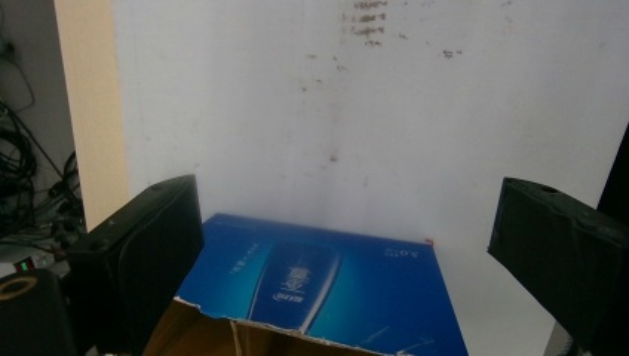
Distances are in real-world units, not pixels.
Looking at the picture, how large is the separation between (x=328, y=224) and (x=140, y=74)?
0.851 ft

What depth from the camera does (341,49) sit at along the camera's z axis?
0.303 metres

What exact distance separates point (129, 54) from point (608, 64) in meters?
0.452

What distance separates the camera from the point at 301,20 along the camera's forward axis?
11.87 inches

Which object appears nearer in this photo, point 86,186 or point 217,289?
point 217,289

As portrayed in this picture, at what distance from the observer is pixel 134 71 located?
13.52 inches

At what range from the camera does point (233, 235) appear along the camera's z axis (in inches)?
12.73

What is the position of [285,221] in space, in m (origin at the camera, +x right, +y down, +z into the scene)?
(-0.033, 0.049, 0.363)

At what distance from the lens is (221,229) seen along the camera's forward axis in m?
0.333

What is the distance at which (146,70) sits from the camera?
0.341 metres

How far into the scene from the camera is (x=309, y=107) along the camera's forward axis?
32.3cm

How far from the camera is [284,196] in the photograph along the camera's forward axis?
0.355 m

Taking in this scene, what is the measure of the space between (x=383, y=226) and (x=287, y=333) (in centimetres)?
17.2

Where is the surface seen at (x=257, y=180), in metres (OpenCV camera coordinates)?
(-0.063, 0.002, 0.355)

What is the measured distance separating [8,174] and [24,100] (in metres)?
0.300

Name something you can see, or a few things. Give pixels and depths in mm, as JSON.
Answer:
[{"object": "carton", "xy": [327, 282], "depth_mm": 260}]

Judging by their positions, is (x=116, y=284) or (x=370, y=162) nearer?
(x=116, y=284)

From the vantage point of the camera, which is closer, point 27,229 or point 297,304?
point 297,304
